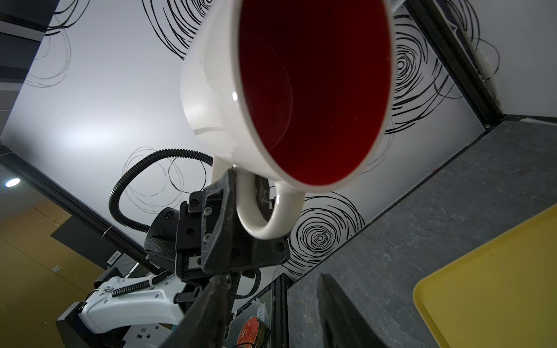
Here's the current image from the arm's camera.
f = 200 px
Operator: Estimate the distance between the camera and the spot at (393, 312). (in inches) Number only.
Robot: 14.4
Operator: From this vantage point, how far off is the spot at (305, 251)? (in inches) Number only.
Robot: 26.5
Operator: Give the depth of the spot at (81, 103) relative to the camera. (in inches) Number only.
Robot: 21.3
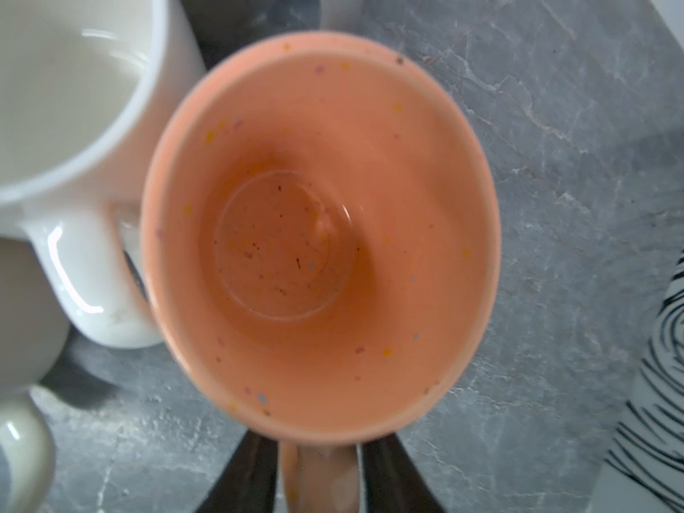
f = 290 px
Operator: Estimate the distance between the camera and the spot at (485, 43). (in inches) Number only.
Robot: 7.9
Operator: From this vantage point, how far off is the spot at (456, 147)? (in inches) Number only.
Robot: 3.1
Operator: Give the depth of the spot at (325, 484) relative to the camera. (in inches) Number only.
Robot: 2.9
